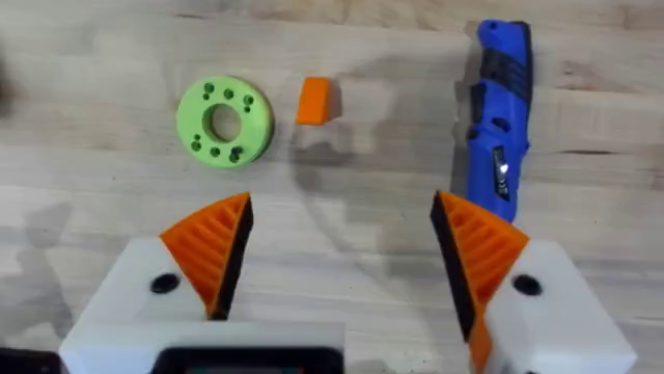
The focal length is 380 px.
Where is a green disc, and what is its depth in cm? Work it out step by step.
Position in the image: (220, 89)
Edges: (177, 122), (272, 122)
Span in the image = 272 - 177 = 95 px
Actual span: about 9.0 cm
Distance from the camera = focal length * actual span / span in the image = 380 * 9.0 / 95 = 36.0 cm
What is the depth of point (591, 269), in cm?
39.6
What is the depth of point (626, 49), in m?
0.353
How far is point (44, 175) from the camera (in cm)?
39.9
